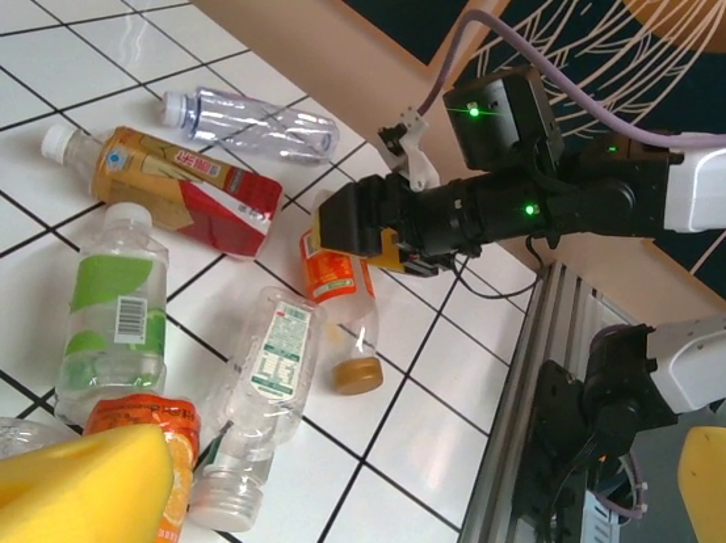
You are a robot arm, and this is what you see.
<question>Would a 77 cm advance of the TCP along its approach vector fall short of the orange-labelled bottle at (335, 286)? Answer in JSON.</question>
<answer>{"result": false}</answer>
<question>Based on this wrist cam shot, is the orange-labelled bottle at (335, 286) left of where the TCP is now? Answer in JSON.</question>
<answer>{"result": true}</answer>
